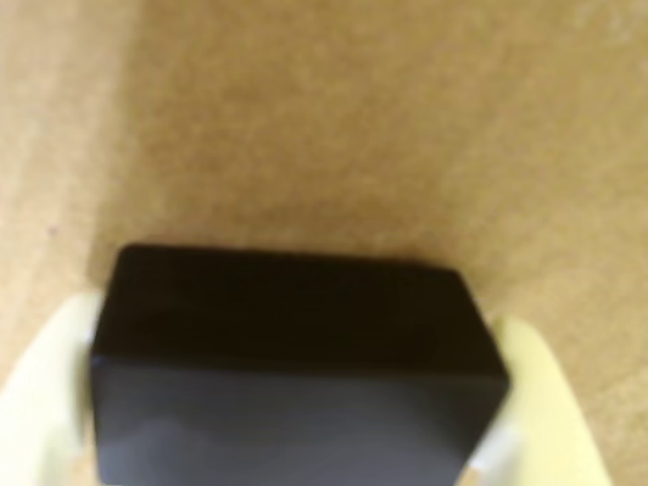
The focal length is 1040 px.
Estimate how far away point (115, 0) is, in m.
0.093
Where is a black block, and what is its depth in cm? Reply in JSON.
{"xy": [249, 369], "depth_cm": 9.6}
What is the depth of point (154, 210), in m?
0.107
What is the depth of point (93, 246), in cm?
10.9
